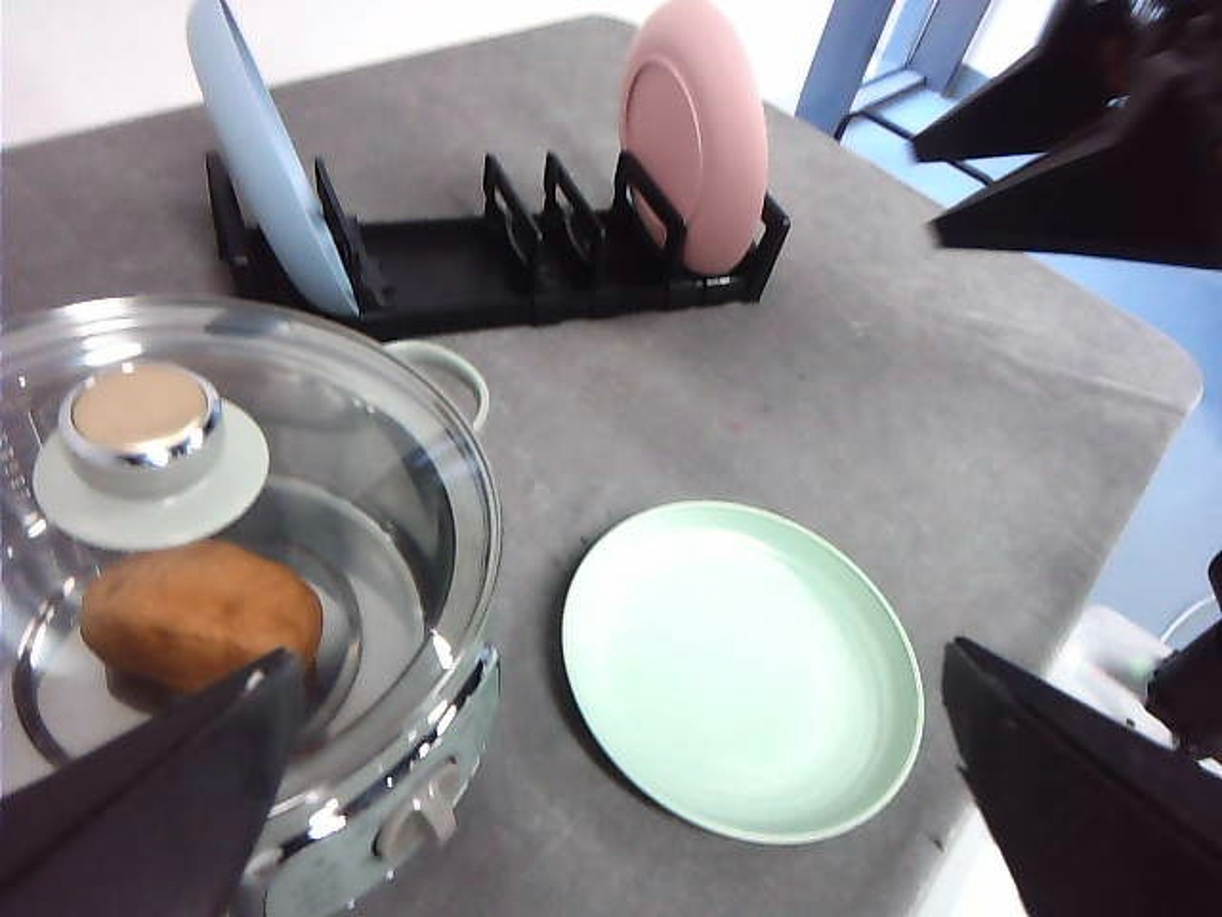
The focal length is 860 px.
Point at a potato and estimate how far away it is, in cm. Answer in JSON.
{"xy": [180, 616], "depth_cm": 33.2}
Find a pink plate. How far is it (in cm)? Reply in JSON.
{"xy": [694, 109], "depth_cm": 59.6}
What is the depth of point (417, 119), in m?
0.814
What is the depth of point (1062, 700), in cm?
10.3
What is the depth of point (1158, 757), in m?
0.092
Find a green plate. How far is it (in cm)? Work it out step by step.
Position in the image: (745, 677)
Opposite edges: (605, 536), (878, 809)
Span in pixels = √((878 − 605)² + (809 − 536)²) = 386 px
True span ≈ 20.3 cm
Depth = focal length × true span / span in pixels = 860 × 20.3 / 386 = 45.2 cm
